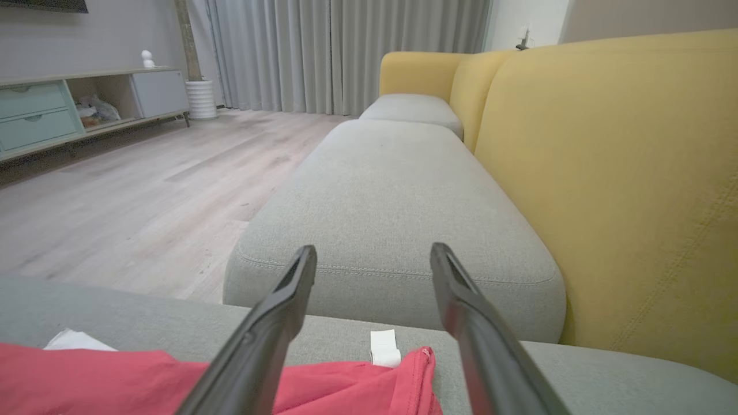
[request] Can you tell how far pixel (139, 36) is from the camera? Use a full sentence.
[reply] The camera's distance to pixel (139, 36) comes out to 229.4 cm.
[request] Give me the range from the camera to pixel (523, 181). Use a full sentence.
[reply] The z-distance from the camera to pixel (523, 181) is 70.4 cm.
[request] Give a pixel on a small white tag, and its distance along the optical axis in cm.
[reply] (383, 349), 26.7 cm
